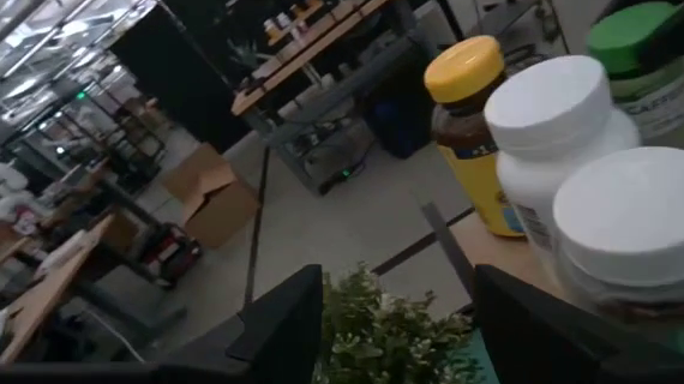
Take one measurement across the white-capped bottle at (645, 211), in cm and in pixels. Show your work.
Actual size ≈ 5.5 cm
Edges: (641, 148), (652, 303)
Size in pixels = √((652 − 641)² + (303 − 148)²) = 155 px
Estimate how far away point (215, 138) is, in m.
4.337
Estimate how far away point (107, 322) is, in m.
2.742
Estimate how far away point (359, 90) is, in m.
2.324
